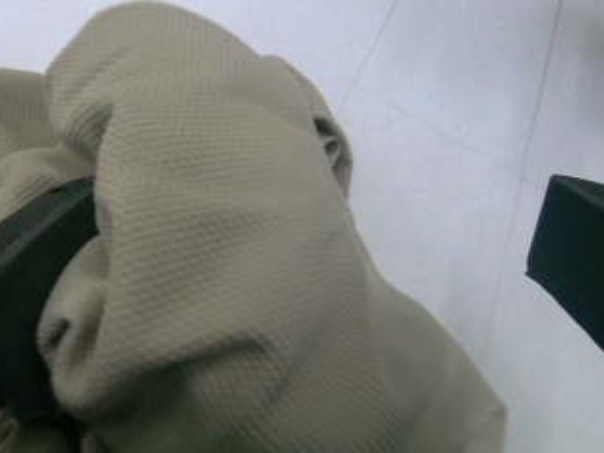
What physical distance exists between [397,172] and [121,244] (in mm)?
142

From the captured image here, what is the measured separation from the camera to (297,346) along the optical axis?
5.7 cm

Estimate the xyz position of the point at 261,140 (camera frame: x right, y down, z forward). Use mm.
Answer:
(-7, -14, 68)

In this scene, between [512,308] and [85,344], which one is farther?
[512,308]

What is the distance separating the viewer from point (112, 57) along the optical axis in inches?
2.76

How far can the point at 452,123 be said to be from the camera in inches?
7.77

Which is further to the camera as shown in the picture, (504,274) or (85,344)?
(504,274)

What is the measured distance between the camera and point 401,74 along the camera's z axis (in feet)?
0.663

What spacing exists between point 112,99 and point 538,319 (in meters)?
0.173

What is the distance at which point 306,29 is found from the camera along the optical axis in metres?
0.198

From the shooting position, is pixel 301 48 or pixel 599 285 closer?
pixel 599 285

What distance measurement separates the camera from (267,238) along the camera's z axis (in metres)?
0.060

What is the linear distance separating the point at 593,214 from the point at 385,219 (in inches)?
3.88

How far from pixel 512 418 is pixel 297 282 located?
0.433 ft

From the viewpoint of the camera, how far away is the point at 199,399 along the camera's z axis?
2.14 inches

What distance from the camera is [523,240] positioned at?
180mm

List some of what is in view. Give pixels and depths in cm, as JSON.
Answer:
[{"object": "cloth", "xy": [212, 189], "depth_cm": 6.0}]

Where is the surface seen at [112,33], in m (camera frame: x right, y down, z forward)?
(-0.035, -0.035, 0.074)
